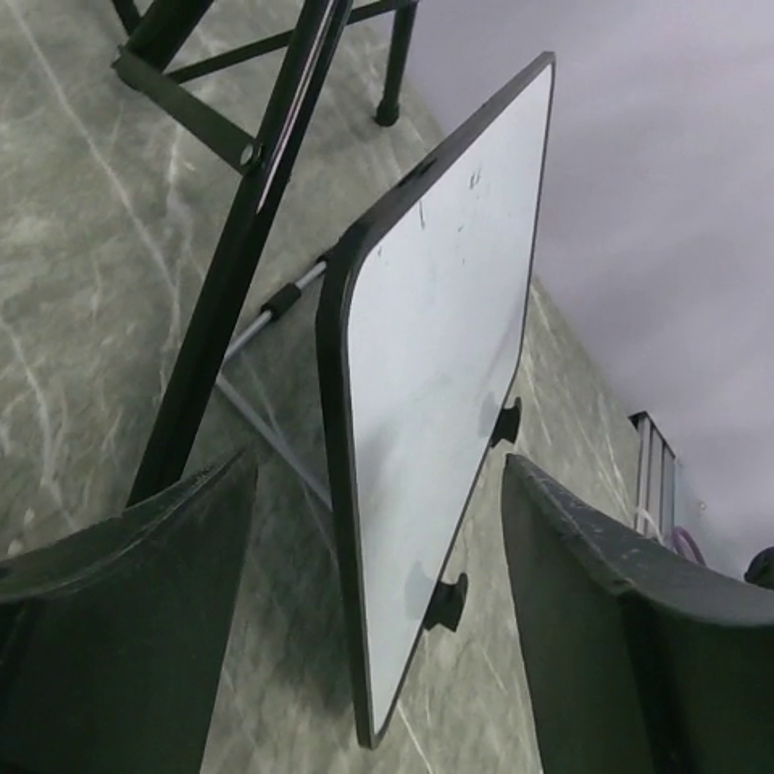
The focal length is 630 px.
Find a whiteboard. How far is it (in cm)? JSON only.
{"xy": [421, 318], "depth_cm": 18.8}
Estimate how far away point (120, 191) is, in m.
0.283
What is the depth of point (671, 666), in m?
0.055
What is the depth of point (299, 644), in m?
0.264
